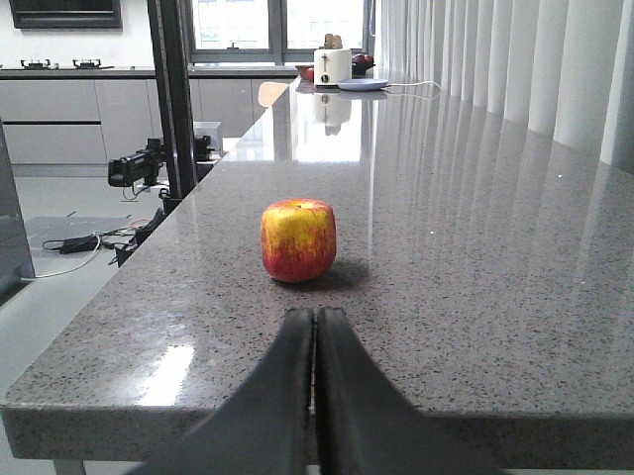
Check which of the apple near [299, 240] and the grey speckled counter near [476, 218] is farther from the camera.

The grey speckled counter

Which has more distance from the camera: the spot at pixel [162, 309] or the spot at pixel [22, 264]?

The spot at pixel [22, 264]

does the camera sit more than 1m from the spot at pixel [67, 278]
Yes or no?

Yes

I'd like the distance from the camera to the spot at pixel [81, 278]. Measure in meters.

2.354m

Checking: how far is the apple near [299, 240] from the grey speckled counter near [476, 218]? Measure in meters.

0.269m

